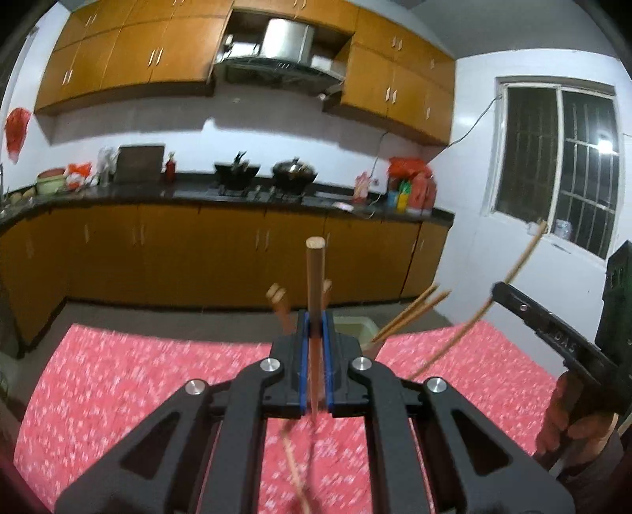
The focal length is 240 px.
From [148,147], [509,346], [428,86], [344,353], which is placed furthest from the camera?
[428,86]

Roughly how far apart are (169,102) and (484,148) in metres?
2.516

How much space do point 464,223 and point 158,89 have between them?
2.575 metres

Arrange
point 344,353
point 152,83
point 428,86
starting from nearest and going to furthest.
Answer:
point 344,353 → point 152,83 → point 428,86

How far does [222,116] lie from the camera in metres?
1.516

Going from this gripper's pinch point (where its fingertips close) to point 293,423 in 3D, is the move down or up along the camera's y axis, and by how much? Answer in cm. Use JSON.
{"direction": "down", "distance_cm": 22.0}

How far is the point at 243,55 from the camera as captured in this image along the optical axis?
40.69 inches

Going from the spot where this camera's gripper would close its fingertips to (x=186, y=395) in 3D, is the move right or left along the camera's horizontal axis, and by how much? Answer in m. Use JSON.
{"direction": "left", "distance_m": 0.039}

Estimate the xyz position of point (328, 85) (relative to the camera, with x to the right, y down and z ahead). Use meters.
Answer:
(0.093, -1.206, 1.385)

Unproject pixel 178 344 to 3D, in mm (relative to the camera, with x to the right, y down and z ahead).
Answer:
(-270, 171, 405)

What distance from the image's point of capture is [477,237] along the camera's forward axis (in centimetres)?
163.2

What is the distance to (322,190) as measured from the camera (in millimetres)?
1986

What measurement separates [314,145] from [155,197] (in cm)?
128.4

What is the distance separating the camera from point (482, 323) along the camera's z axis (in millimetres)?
685

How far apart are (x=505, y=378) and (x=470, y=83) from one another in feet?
7.708

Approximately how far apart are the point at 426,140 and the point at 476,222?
91.1 cm

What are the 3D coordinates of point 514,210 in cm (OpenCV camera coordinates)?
(154.3, -36.6, 137.7)

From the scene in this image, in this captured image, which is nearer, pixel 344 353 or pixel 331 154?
pixel 344 353

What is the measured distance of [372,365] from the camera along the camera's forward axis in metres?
0.077

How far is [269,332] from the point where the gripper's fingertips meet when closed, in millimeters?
1405

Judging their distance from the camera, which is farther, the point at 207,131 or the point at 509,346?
the point at 207,131

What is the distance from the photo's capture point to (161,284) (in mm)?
1288

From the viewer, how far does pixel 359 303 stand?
6.174ft

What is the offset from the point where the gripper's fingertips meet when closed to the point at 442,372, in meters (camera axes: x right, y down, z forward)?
(0.293, 0.227, 0.326)

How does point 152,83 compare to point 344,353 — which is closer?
point 344,353

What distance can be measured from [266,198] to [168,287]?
829mm

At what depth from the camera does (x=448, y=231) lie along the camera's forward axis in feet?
6.264
